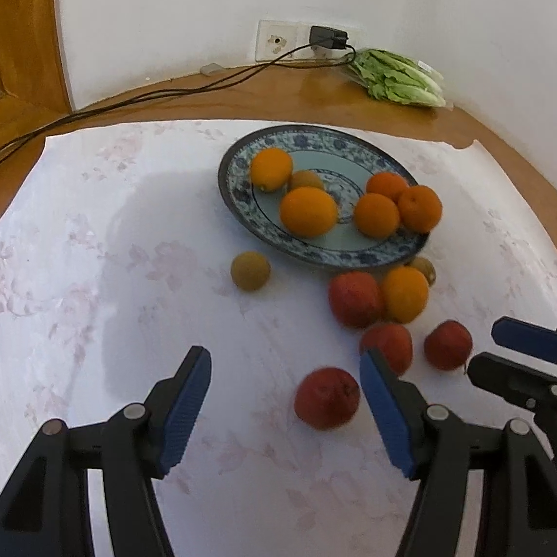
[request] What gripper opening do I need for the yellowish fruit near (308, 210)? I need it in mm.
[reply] I'd say 38 mm.
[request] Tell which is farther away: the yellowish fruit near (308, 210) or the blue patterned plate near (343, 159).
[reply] The blue patterned plate lies farther out.
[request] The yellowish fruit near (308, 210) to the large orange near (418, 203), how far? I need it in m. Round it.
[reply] Roughly 0.08 m.
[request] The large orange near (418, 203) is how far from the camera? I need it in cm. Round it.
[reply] 20 cm.
